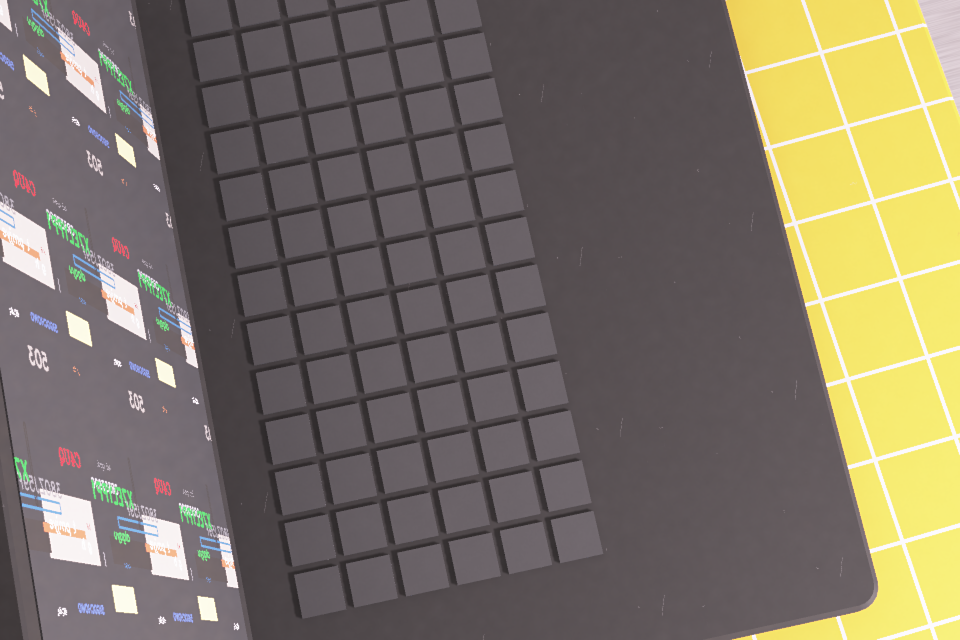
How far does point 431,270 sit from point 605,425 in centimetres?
8.7

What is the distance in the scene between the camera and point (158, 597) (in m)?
0.55

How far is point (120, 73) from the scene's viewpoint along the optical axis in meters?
0.65

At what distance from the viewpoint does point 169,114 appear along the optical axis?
0.69 m

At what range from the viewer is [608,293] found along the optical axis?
671 mm

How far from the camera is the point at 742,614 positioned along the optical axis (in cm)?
64.4

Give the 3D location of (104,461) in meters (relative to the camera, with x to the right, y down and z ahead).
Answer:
(-0.110, 0.042, 0.525)

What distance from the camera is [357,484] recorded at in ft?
2.14

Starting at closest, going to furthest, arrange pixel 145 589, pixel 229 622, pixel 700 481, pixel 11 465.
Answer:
pixel 11 465, pixel 145 589, pixel 229 622, pixel 700 481

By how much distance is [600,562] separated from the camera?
648 millimetres

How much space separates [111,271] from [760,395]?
24.3 centimetres

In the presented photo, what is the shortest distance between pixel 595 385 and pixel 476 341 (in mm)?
47

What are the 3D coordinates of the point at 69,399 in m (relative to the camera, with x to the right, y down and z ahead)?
(-0.117, 0.023, 0.508)

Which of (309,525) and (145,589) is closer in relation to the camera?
(145,589)

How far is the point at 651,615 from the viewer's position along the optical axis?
25.35 inches

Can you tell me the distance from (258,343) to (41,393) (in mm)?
181

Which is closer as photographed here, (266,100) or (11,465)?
(11,465)
